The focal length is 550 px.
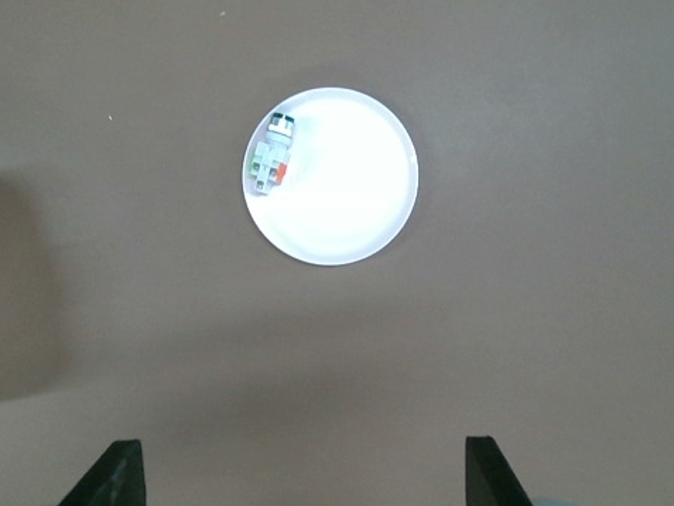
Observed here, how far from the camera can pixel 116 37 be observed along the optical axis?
1.947ft

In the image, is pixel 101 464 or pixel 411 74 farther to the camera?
pixel 411 74

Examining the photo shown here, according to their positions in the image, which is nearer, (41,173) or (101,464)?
(101,464)

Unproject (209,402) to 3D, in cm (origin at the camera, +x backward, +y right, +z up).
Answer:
(-61.5, -14.3, -16.7)

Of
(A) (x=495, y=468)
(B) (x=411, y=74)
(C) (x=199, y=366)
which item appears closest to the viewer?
(A) (x=495, y=468)

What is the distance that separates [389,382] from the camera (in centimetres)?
60.0

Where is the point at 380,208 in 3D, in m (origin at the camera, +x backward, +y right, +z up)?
(-0.586, 0.047, 0.048)

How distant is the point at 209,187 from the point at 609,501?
1.828 feet

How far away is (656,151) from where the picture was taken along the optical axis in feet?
1.85

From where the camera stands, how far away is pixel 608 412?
588 mm

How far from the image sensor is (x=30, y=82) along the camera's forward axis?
60.3 centimetres

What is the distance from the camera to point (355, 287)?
59.6cm

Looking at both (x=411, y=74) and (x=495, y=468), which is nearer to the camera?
(x=495, y=468)

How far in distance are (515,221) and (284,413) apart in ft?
1.08

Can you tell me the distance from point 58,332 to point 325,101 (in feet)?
1.30

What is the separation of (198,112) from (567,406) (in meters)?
0.51

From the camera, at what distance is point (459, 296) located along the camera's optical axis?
58.9cm

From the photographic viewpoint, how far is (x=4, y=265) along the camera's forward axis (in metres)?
0.62

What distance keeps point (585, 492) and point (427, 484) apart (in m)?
0.17

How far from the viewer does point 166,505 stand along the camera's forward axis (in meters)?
0.63

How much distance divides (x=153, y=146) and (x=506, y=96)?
38.4cm

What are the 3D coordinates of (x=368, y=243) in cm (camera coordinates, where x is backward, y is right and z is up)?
(-58.5, 3.3, 1.0)

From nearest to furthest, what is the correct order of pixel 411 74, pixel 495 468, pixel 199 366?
pixel 495 468 → pixel 411 74 → pixel 199 366
